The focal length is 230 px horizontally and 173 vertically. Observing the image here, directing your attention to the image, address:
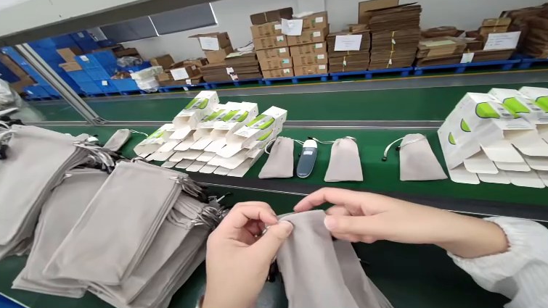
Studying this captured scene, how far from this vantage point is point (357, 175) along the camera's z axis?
0.483 m

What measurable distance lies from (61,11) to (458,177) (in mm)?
789

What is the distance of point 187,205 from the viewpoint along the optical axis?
1.146 ft

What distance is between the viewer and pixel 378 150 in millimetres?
582

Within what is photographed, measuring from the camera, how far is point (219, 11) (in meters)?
4.275

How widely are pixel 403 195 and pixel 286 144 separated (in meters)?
0.314

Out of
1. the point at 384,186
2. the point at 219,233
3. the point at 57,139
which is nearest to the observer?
the point at 219,233

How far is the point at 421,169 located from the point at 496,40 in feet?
11.380

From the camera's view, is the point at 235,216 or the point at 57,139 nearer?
the point at 235,216

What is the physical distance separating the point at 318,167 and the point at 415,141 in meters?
0.241

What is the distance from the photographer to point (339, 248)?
0.960ft

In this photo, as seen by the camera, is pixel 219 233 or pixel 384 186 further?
pixel 384 186

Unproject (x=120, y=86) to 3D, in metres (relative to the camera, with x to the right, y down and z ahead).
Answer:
(-3.168, -1.844, 4.705)

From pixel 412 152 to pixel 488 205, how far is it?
0.606 ft

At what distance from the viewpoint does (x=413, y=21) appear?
2.421 meters

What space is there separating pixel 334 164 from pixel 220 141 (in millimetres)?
296

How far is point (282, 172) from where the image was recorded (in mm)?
535

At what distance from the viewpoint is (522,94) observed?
1.546ft

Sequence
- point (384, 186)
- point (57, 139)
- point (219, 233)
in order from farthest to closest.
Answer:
point (384, 186)
point (57, 139)
point (219, 233)

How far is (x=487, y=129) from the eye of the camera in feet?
1.379

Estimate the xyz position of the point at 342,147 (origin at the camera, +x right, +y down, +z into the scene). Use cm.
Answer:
(17.0, -2.1, 56.8)

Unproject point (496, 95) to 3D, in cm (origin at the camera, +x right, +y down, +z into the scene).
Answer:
(47.4, -16.5, 48.6)

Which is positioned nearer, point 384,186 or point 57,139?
point 57,139
